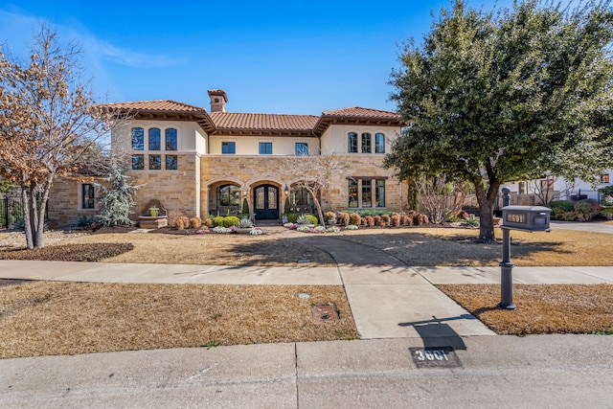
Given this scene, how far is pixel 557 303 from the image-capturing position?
4.68 metres

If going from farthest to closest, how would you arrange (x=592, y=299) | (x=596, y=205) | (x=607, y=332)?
1. (x=596, y=205)
2. (x=592, y=299)
3. (x=607, y=332)

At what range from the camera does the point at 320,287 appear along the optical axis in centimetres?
550

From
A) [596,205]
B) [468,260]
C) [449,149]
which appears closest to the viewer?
[468,260]

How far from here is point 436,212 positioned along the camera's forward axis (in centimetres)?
1842

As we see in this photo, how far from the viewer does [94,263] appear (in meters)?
7.75

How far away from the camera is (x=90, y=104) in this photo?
386 inches

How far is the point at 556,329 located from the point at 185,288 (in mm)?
5699

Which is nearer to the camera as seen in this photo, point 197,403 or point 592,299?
point 197,403

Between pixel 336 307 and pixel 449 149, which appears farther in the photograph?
pixel 449 149

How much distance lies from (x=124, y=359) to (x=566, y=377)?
4604 mm

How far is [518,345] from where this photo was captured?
3516 mm

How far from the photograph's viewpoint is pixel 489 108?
8.77 meters

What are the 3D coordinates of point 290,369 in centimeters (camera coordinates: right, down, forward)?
(-16, 170, 308)

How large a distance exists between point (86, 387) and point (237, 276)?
3580 millimetres

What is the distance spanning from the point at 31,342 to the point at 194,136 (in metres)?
16.3

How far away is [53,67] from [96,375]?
10.3m

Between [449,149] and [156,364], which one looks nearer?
[156,364]

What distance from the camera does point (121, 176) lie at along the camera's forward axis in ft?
56.2

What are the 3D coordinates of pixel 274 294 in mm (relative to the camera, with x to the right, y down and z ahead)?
(-554, 1555, 5141)

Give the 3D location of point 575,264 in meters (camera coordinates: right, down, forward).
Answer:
(6.62, 1.49, 7.33)

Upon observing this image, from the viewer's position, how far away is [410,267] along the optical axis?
7090 mm

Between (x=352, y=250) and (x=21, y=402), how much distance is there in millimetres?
7867
